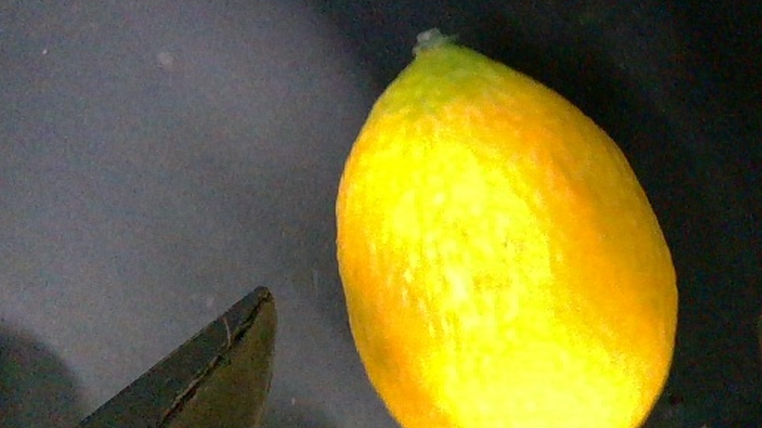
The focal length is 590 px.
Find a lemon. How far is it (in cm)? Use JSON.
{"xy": [505, 262], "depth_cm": 9.0}
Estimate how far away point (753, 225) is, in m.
0.161
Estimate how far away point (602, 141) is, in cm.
10.7
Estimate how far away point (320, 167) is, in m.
0.147
